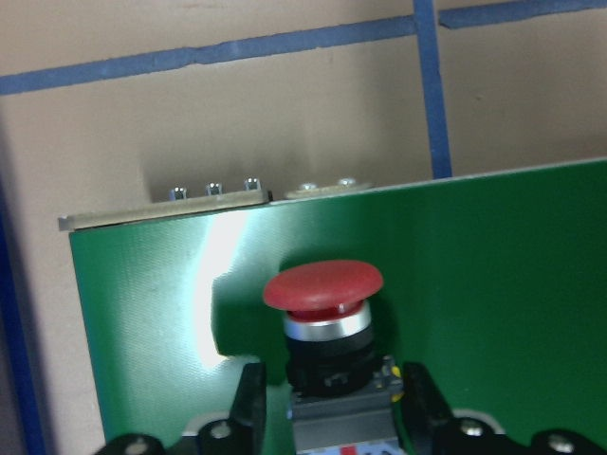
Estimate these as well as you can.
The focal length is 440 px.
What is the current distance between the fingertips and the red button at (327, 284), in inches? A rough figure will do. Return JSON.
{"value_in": 2}
